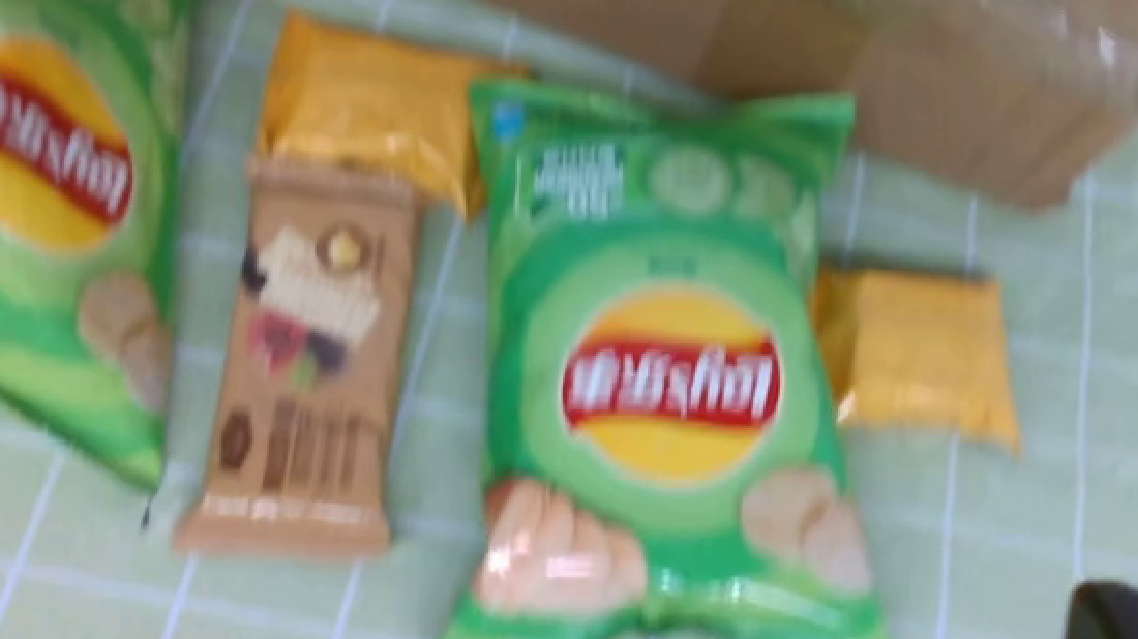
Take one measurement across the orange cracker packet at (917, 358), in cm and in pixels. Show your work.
True size ≈ 5.4 cm
Edges: (910, 423), (927, 275)
Size in pixels = √((927 − 910)² + (423 − 275)²) = 149 px
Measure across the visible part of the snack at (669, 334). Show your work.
True size ≈ 16.6 cm
Edges: (662, 626), (675, 120)
Size in pixels = √((675 − 662)² + (626 − 120)²) = 506 px
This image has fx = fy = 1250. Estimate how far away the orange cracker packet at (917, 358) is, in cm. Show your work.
Depth = focal length × true size / size in pixels = 1250 × 5.4 / 149 = 45.3 cm
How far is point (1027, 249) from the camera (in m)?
0.490
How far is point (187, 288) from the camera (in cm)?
41.8
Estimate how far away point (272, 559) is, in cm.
38.8
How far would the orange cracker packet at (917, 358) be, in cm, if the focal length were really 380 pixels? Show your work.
Depth = focal length × true size / size in pixels = 380 × 5.4 / 149 = 13.8 cm
